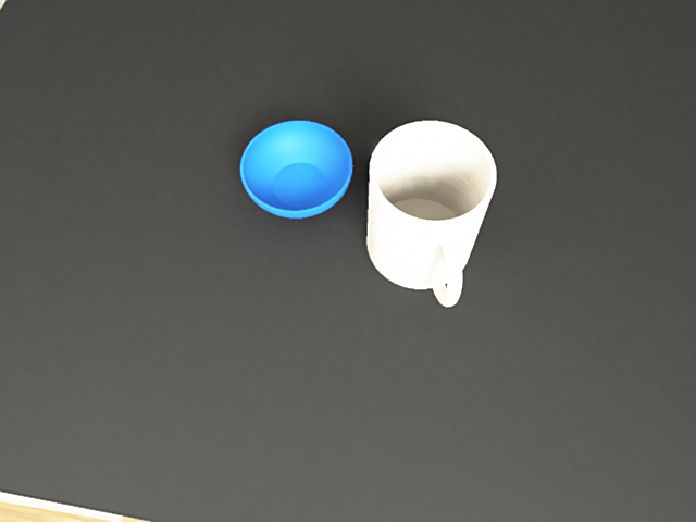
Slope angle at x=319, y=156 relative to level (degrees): 36°
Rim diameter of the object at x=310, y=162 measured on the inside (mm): 93 millimetres
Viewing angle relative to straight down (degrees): 27°
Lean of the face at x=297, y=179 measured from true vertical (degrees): 90°
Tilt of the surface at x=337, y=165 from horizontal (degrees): 44°
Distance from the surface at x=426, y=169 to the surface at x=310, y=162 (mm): 117 millimetres
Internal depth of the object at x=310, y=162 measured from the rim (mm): 30 millimetres
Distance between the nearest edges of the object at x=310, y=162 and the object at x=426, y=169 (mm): 27 millimetres
